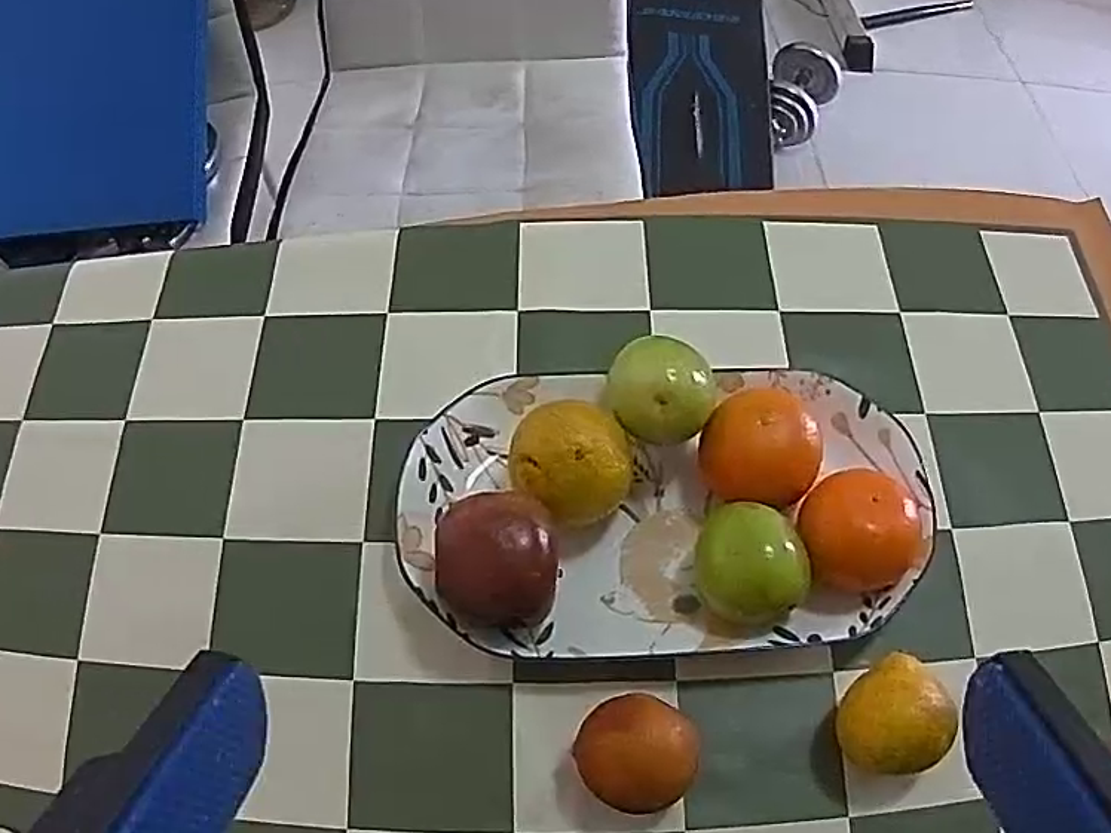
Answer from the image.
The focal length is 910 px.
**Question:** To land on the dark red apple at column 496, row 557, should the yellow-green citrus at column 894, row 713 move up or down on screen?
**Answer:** Up

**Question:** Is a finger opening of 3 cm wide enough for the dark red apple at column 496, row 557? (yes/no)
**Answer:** No

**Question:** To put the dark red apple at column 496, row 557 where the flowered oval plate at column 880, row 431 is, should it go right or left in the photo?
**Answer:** Right

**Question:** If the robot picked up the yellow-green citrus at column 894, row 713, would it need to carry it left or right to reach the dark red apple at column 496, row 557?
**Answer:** Left

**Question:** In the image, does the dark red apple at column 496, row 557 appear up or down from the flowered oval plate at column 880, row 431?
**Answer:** Down

